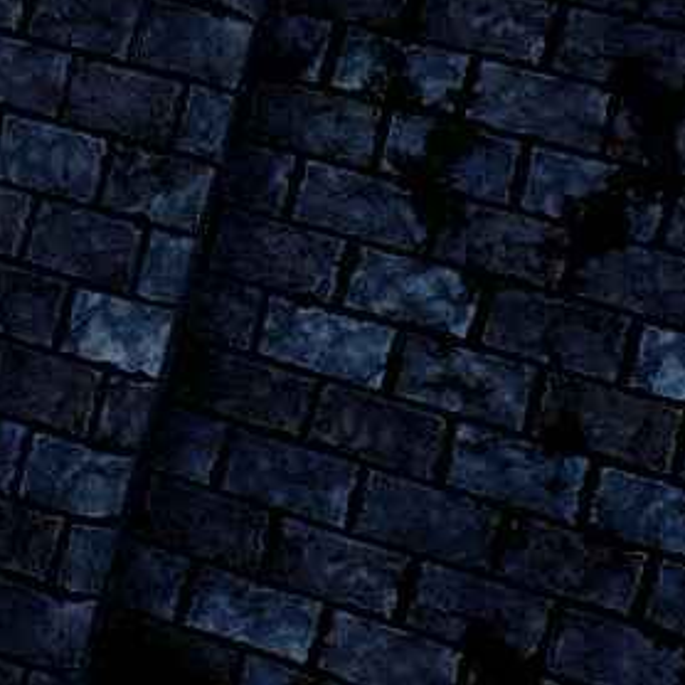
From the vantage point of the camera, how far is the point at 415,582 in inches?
93.7

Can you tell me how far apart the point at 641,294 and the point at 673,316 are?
0.10 meters

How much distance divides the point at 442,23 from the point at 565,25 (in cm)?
33

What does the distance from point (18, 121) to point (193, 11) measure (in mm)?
523

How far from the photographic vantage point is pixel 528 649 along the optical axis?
2431 mm

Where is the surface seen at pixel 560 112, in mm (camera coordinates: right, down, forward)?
(580, -636, 2203)

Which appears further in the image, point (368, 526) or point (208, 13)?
point (368, 526)

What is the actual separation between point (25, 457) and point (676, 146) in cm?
188

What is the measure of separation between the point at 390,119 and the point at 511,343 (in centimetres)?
68

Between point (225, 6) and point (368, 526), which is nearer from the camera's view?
point (225, 6)

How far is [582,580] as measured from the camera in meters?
2.41

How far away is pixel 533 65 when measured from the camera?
7.14 ft

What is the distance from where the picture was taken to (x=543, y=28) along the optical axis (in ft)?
7.09

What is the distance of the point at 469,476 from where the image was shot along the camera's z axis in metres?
2.35

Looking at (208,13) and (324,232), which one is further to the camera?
(324,232)

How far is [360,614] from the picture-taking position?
93.8 inches

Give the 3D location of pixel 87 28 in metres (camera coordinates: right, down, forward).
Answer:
(-0.63, -0.78, 1.78)

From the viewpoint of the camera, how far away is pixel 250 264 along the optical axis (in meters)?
2.20

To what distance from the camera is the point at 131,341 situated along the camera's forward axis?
6.31 feet

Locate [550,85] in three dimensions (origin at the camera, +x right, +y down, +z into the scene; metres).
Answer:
(0.56, -0.71, 2.19)

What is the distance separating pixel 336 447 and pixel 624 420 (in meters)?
0.76
